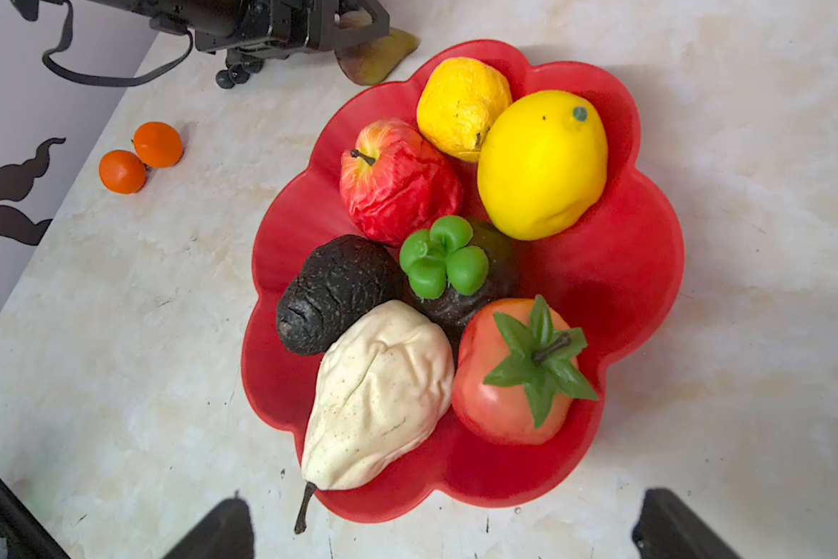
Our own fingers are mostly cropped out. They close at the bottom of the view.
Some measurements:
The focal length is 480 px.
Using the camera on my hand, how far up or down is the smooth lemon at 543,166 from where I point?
up: 2 cm
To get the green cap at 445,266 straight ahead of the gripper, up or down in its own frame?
down
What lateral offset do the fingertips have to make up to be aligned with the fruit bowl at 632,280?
right: 9 cm
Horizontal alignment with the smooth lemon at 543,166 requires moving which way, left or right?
right
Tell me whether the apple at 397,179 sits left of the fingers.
yes
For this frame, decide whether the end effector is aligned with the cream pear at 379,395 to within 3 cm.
no
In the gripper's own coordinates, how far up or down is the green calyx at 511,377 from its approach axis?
down: 4 cm
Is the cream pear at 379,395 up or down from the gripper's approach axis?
down
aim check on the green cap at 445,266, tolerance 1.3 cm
no
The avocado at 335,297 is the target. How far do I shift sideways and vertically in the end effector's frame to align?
left: 6 cm, down: 5 cm
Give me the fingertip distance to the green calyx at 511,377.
~10 cm
